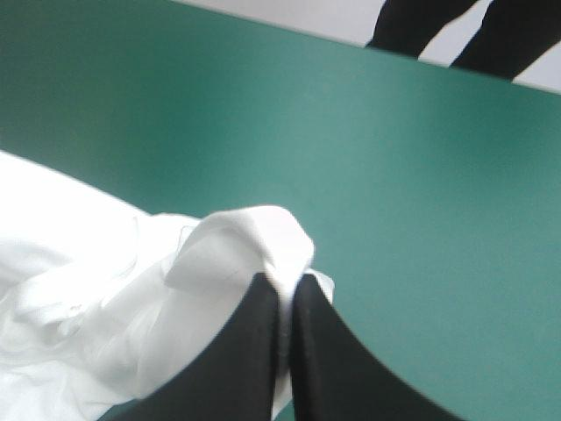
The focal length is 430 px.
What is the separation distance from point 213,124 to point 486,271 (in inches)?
14.08

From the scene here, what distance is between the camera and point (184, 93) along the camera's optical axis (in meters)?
0.56

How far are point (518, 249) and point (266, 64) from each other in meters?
0.38

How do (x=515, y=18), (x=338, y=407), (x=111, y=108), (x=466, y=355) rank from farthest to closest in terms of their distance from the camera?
(x=515, y=18)
(x=111, y=108)
(x=466, y=355)
(x=338, y=407)

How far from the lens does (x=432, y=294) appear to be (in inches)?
17.87

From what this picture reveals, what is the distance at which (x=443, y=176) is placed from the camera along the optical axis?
0.52 metres

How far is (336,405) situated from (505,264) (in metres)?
0.47

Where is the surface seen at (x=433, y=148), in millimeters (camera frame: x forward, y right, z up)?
(535, 189, 51)

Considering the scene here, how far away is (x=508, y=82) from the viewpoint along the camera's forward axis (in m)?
0.57

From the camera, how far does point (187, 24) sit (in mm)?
612

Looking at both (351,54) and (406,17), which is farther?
(406,17)

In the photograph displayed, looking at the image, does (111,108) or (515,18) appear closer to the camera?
(111,108)

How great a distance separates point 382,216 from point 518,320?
17.0cm

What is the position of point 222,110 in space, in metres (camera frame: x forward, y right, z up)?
(0.554, -0.073, 0.101)

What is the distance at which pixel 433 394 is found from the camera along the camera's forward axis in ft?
1.35

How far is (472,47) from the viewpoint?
3.401 feet

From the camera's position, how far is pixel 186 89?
1.862 feet

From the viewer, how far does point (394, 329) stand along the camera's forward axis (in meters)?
0.44

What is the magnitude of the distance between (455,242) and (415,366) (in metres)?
0.14

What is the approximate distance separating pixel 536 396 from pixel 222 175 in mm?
390

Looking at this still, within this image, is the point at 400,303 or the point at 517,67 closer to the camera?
the point at 400,303

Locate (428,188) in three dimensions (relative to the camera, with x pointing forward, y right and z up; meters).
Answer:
(0.512, 0.175, 0.002)

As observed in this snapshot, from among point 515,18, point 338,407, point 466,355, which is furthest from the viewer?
point 515,18
